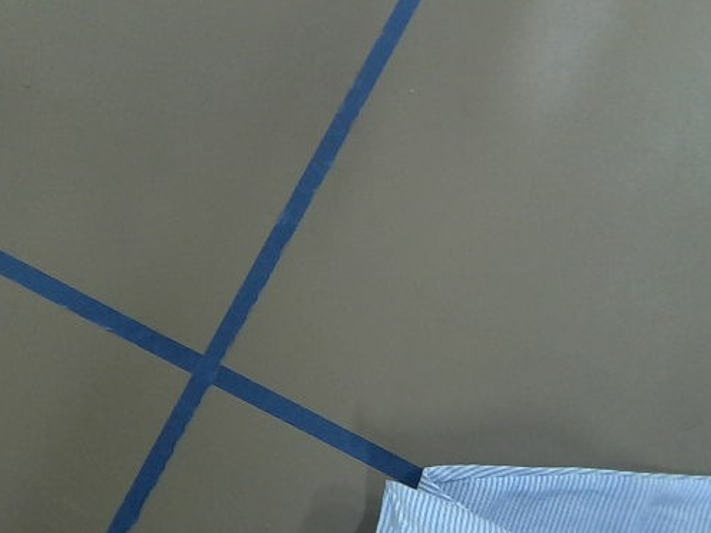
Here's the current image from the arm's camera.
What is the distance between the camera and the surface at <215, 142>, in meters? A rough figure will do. It's 0.33 meters away.
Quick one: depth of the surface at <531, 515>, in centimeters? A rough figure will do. About 32 centimeters.
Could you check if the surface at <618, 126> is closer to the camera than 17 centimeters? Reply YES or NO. NO
